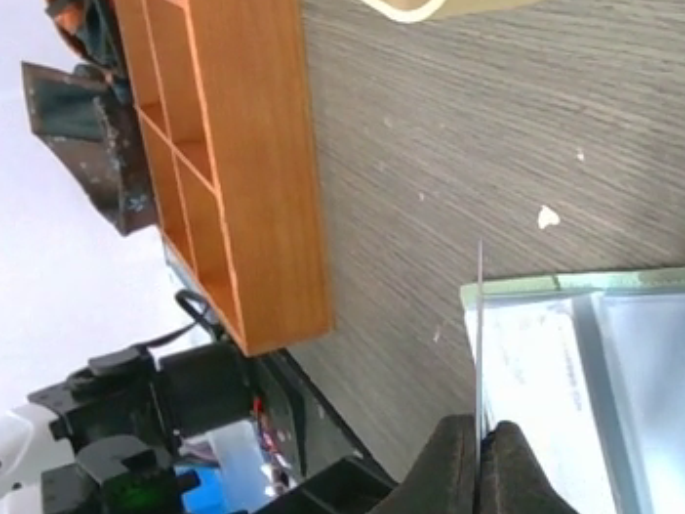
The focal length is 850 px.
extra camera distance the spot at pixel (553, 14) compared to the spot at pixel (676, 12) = 4.2 cm
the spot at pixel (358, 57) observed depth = 34.4 cm
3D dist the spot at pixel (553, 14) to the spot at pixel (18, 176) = 71.0 cm
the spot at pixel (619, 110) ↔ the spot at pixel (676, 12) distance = 3.0 cm
